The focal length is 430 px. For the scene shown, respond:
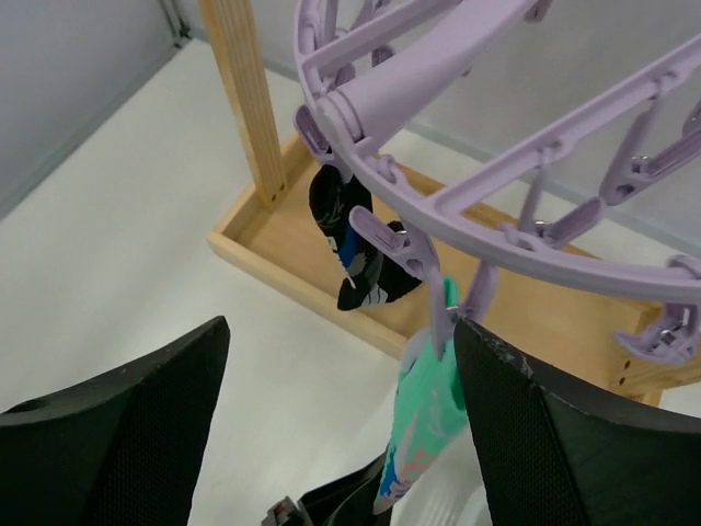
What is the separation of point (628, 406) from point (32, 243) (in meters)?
0.735

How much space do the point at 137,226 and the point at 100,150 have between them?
164 mm

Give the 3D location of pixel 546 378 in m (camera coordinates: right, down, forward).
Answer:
(0.042, 0.024, 0.092)

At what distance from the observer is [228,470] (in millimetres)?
488

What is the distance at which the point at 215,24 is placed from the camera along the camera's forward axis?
1.143 feet

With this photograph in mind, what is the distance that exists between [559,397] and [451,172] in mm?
623

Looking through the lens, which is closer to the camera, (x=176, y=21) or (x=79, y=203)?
(x=79, y=203)

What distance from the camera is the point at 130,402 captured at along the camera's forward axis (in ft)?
0.267

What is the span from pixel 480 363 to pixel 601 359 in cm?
51.2

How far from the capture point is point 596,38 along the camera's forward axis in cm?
47.3

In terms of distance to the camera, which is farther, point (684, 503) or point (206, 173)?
point (206, 173)

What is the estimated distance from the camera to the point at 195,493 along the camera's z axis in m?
0.478

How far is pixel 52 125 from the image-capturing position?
70.1cm

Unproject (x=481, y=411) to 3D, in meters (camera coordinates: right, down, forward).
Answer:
(0.037, 0.041, 0.121)

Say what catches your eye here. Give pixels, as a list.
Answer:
- black sock [348, 236]
- teal sock [422, 421]

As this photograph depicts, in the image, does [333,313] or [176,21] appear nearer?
[333,313]

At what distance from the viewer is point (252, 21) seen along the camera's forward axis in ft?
1.259

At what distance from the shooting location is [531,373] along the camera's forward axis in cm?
9.5
